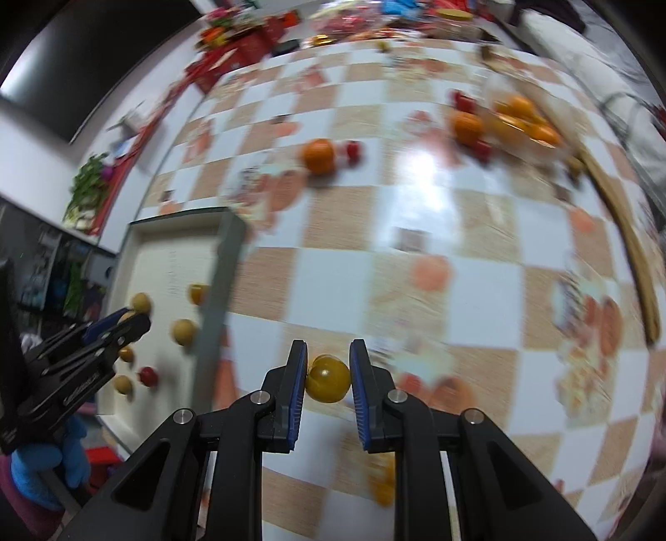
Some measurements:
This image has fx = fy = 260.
- the surface at column 304, row 320 z distance from camera: 202mm
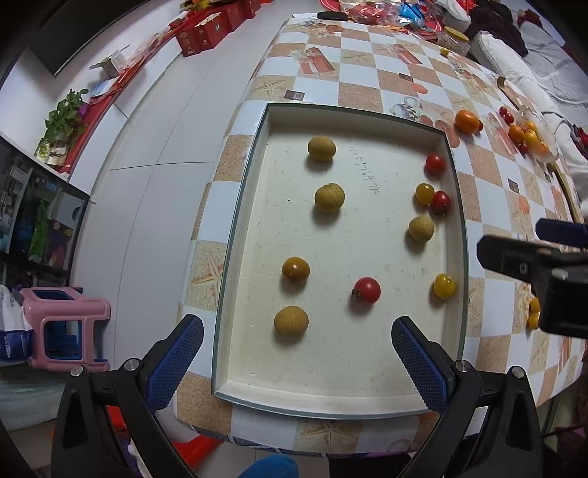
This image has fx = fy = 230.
- the surface at column 380, row 175 z distance from camera: 216mm
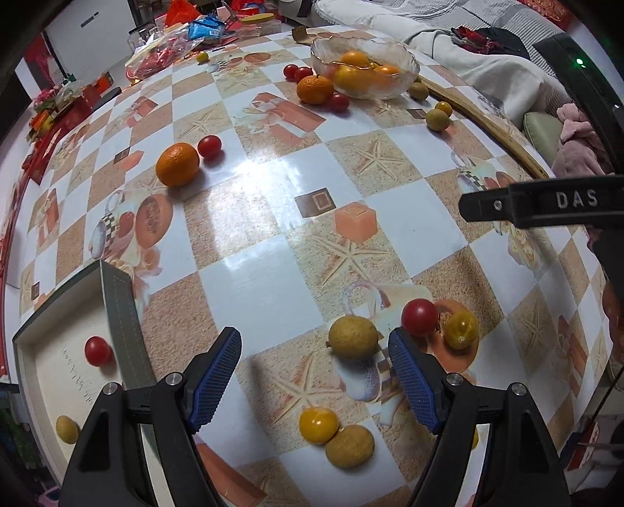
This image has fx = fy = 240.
- the surface at column 235, row 438 z distance from camera: 116mm
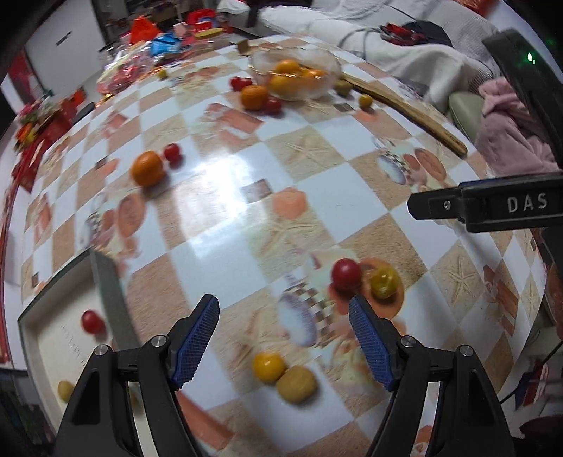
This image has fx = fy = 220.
- the surface at column 299, row 111 z distance from camera: 233mm
